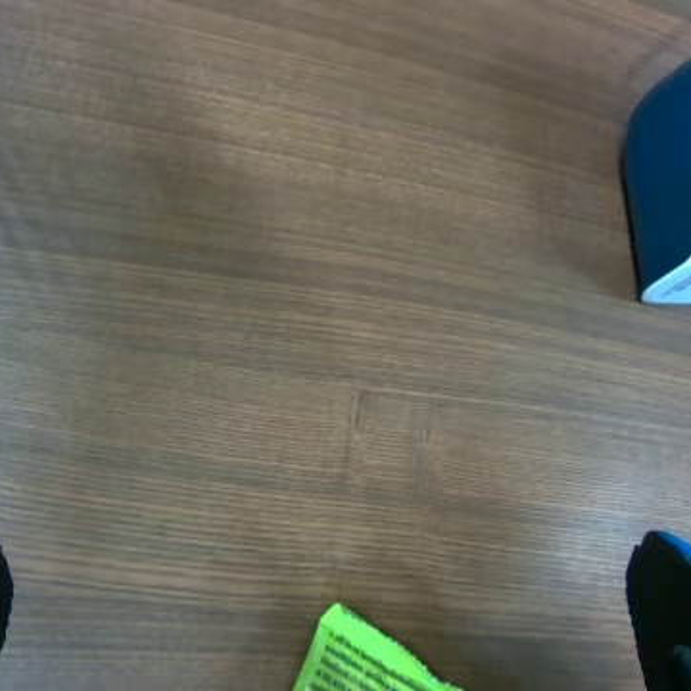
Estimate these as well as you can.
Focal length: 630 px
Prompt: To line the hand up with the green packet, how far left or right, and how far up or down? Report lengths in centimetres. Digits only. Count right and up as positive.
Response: (+1.7, -16.3)

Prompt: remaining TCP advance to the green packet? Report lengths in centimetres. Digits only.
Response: 10.7

